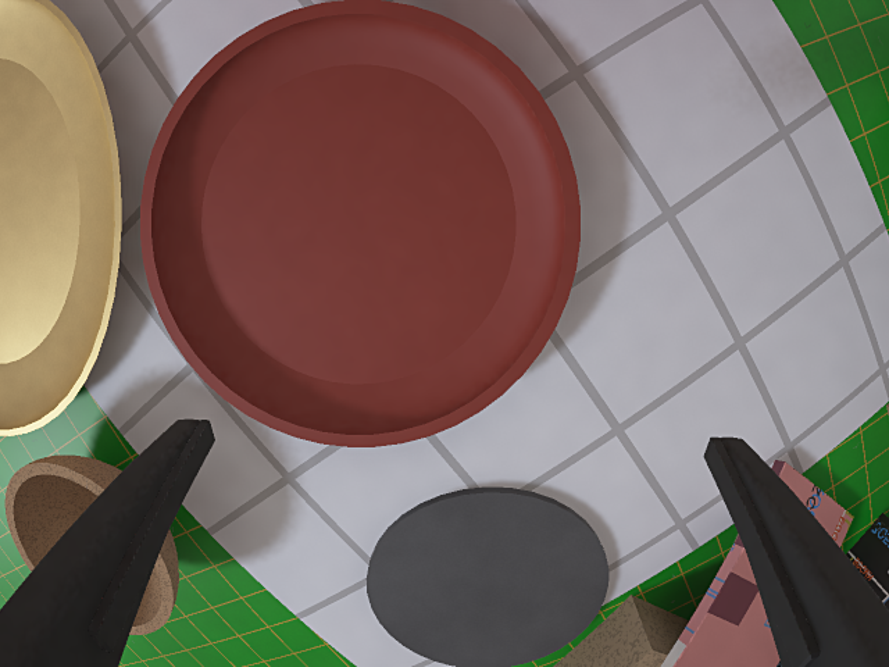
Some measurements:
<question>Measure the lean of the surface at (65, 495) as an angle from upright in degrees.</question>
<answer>41</answer>
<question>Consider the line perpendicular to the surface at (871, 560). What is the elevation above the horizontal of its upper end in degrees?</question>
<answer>0</answer>
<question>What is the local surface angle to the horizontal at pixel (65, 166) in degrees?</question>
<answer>0</answer>
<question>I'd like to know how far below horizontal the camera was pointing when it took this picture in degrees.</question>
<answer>74</answer>
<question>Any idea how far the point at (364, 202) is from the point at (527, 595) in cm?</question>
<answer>16.3</answer>
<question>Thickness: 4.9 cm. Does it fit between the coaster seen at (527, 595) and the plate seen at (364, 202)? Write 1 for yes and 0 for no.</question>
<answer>0</answer>
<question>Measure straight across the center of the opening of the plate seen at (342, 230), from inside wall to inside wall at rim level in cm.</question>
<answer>13.1</answer>
